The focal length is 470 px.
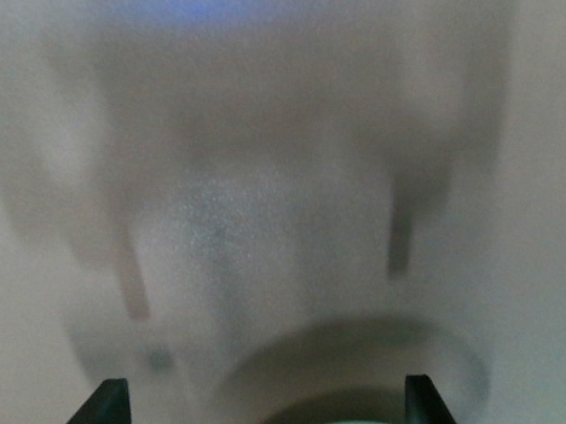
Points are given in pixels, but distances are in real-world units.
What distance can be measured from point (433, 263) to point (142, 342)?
4.33 inches

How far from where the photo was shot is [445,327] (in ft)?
0.599

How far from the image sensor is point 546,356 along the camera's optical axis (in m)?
0.195

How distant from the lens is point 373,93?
0.448ft

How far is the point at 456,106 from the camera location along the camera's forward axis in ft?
0.462

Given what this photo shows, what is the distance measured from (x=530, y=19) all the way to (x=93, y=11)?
0.391 feet

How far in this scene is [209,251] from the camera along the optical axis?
157 millimetres

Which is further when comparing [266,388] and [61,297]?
[266,388]

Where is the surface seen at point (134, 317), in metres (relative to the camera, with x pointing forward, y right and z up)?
(0.167, -0.052, -0.037)

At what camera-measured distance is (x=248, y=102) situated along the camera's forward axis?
135 mm

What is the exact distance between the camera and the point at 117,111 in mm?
133

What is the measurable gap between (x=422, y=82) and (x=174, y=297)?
4.25 inches

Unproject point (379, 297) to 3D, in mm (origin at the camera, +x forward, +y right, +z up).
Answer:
(173, 36, -32)

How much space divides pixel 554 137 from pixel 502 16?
0.148 feet

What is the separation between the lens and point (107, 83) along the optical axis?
0.129 meters

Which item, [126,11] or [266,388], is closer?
[126,11]

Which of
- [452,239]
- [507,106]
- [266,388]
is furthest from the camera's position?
[266,388]

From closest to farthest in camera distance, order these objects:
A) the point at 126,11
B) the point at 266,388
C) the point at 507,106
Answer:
the point at 126,11 < the point at 507,106 < the point at 266,388

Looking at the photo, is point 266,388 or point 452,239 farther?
point 266,388

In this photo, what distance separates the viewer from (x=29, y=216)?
0.146 meters

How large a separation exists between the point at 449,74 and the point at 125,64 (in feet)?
0.301

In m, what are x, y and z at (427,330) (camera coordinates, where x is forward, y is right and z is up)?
(0.182, 0.057, -0.047)

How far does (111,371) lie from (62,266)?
49mm
